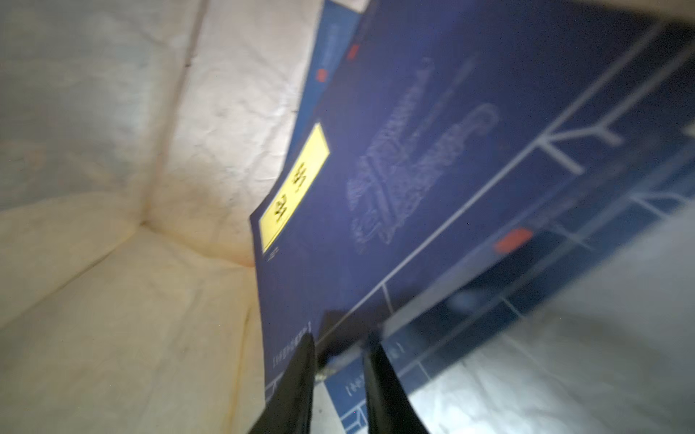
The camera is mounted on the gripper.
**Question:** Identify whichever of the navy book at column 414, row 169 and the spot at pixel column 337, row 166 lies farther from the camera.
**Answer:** spot at pixel column 337, row 166

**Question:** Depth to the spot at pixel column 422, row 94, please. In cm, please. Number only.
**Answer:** 8.2

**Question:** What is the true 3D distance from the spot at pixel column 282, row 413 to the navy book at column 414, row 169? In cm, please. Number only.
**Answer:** 7.6

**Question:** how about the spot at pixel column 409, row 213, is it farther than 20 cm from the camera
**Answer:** No

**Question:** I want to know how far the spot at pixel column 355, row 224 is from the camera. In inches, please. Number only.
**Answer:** 4.3

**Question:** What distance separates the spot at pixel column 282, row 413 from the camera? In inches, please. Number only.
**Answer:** 2.4

